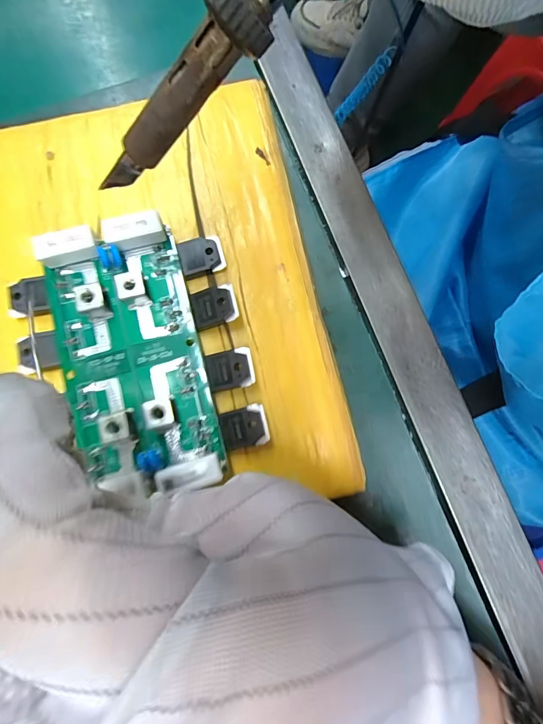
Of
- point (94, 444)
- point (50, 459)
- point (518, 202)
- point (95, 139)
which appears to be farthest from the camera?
point (518, 202)

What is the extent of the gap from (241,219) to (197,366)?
6.9 cm

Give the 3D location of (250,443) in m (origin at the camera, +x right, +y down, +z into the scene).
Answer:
(-0.008, 0.031, 0.149)

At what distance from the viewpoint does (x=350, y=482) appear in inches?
6.23

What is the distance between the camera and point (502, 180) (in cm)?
21.3

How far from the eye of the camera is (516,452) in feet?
1.08

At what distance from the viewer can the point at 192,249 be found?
16.4cm

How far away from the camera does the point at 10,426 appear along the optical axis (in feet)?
0.24

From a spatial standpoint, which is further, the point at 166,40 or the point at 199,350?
the point at 166,40

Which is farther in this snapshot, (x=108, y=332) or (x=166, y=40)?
(x=166, y=40)

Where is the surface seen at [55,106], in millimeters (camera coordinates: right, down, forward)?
(-111, -131, 199)

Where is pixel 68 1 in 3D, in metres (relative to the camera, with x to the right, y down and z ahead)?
(-0.108, -0.191, 0.205)

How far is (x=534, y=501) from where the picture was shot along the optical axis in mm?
330

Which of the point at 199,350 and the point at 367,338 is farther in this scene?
the point at 367,338

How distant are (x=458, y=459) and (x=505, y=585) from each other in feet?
0.17

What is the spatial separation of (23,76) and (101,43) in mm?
45

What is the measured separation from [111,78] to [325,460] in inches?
8.69

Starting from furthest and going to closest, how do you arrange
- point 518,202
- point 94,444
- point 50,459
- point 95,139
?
1. point 518,202
2. point 95,139
3. point 94,444
4. point 50,459

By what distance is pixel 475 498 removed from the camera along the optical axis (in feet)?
0.53

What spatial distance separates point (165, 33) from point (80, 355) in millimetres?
181

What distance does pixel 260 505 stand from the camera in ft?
0.31

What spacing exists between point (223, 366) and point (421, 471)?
0.10m

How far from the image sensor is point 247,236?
6.71 inches
